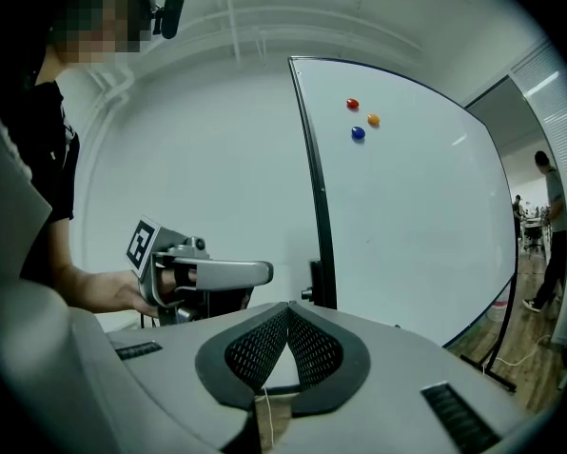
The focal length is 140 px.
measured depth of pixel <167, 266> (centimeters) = 13.4
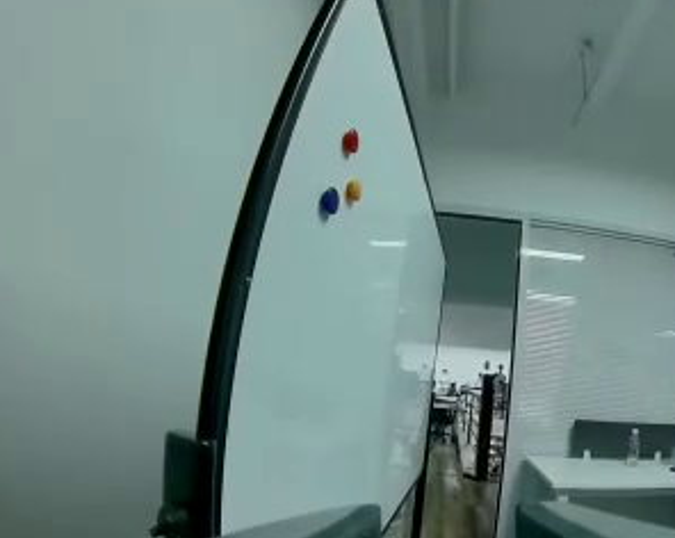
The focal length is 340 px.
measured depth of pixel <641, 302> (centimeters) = 155.8
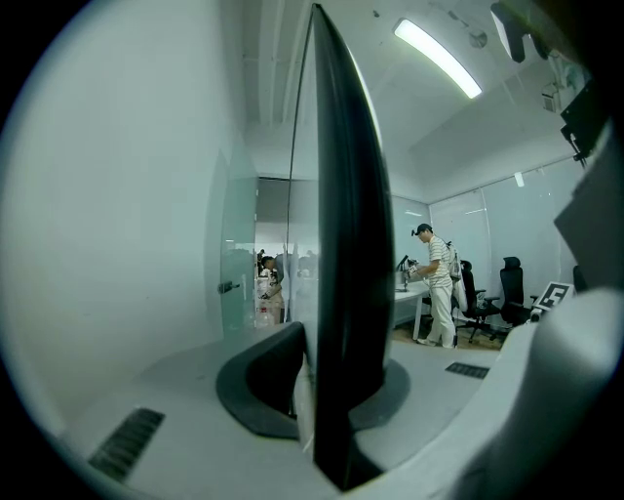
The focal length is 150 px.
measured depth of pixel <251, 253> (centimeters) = 162.1
